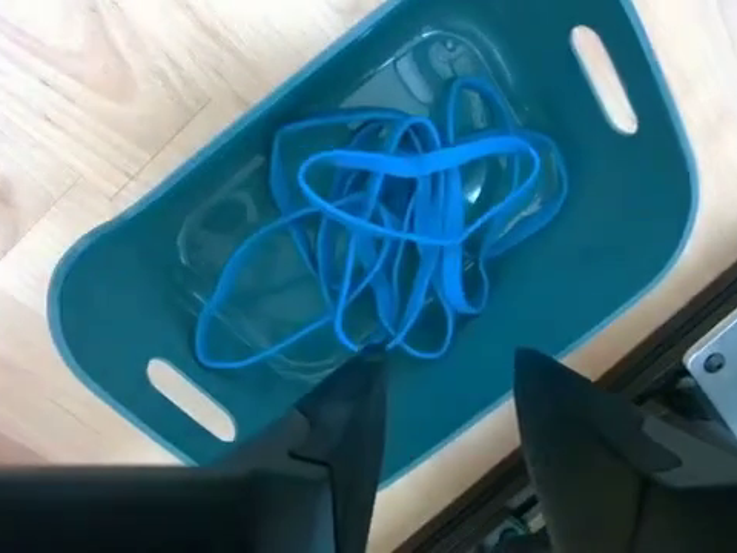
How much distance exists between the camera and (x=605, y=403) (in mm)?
75

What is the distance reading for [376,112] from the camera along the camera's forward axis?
0.159 m

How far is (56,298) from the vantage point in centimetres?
11.4

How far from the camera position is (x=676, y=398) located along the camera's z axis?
18.3 cm

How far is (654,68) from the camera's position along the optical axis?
0.373ft

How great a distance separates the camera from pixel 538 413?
0.291 ft

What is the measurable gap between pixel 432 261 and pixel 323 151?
50 millimetres

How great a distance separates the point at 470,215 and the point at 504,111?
0.122 feet

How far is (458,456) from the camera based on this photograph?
0.734 ft

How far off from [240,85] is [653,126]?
0.122m

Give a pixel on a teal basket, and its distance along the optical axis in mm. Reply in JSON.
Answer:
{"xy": [131, 292], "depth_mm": 145}

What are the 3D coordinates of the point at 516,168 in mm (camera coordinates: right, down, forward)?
(52, -38, 170)

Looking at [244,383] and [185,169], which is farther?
[244,383]

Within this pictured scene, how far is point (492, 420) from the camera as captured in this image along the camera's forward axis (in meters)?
0.220

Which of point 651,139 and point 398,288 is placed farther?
point 398,288

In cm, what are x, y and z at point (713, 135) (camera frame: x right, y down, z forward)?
(13.8, -5.6, 18.7)

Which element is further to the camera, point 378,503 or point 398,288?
point 378,503

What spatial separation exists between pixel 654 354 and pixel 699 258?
4.6 cm
